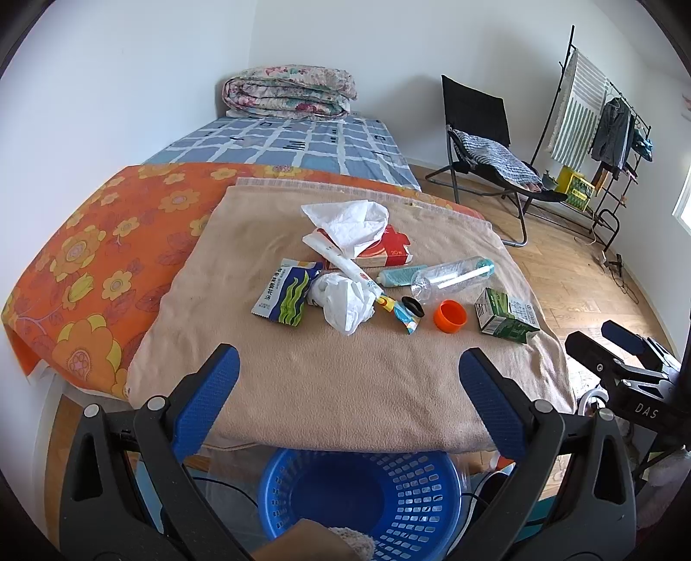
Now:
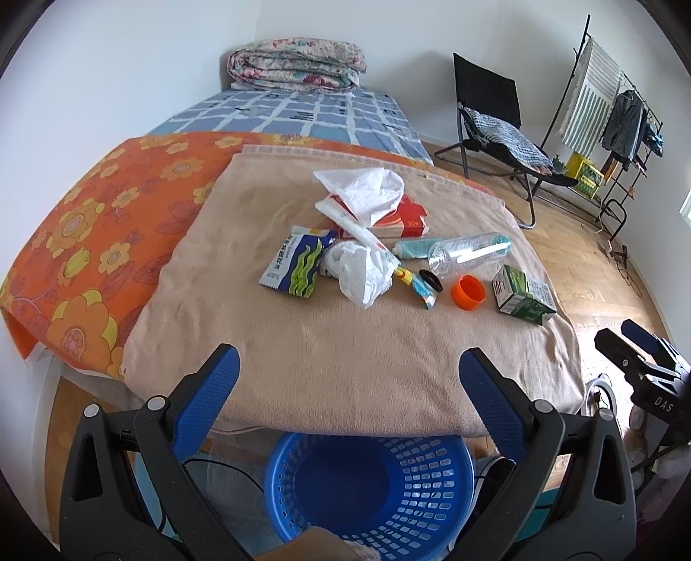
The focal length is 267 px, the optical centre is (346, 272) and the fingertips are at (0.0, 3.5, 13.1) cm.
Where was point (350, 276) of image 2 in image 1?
[333, 307]
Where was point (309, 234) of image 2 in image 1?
[297, 267]
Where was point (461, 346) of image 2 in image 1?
[443, 367]
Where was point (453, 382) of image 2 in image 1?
[434, 402]
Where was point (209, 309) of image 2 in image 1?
[206, 336]
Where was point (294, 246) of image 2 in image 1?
[283, 278]
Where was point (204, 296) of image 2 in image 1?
[202, 324]
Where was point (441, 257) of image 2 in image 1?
[422, 284]
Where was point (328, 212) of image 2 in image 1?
[314, 245]
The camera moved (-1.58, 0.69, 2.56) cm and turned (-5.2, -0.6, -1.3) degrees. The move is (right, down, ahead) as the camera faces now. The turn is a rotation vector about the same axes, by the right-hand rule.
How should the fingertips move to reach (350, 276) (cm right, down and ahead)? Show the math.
In image 1: (333, 307)
Lens distortion: small
Without the rotation = (333, 307) rotated by (5.2, 0.6, 1.3) degrees = (335, 282)
Parallax in x = 335 - 350 = -15 px
Pixels from centre = 335 - 346 = -11 px
Depth = (focal length * move right - pixels from centre * move ahead) / parallax = (267 * (-1.58) - (-11) * 2.56) / (-15) = (-421.86 - (-28.16)) / (-15) = -393.7 / (-15) = 26.2 cm
Right of the camera = (x - centre x) * depth / focal length = (350 - 346) * 26.2 / 267 = 0.4 cm
Down from the camera = (y - centre y) * depth / focal length = (276 - 272) * 26.2 / 267 = 0.4 cm
Offset = (right, down, depth) - fingertips = (0.4, 0.4, 26.2) - (0.0, 3.5, 13.1) = (0.4, -3.1, 13.1) cm
Between the fingers? no
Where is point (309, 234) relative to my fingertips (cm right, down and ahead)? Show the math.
In image 1: (297, 267)
Lens distortion: small
Without the rotation = (297, 267) rotated by (5.2, 0.6, 1.3) degrees = (300, 242)
Parallax in x = 300 - 309 = -9 px, too small to triangulate
Estimated depth: about 33.6 cm
Right of the camera = (x - centre x) * depth / focal length = (309 - 346) * 33.6 / 267 = -4.7 cm
Down from the camera = (y - centre y) * depth / focal length = (234 - 272) * 33.6 / 267 = -4.8 cm
Offset = (right, down, depth) - fingertips = (-4.7, -4.8, 33.6) - (0.0, 3.5, 13.1) = (-4.7, -8.3, 20.5) cm
Between the fingers? no
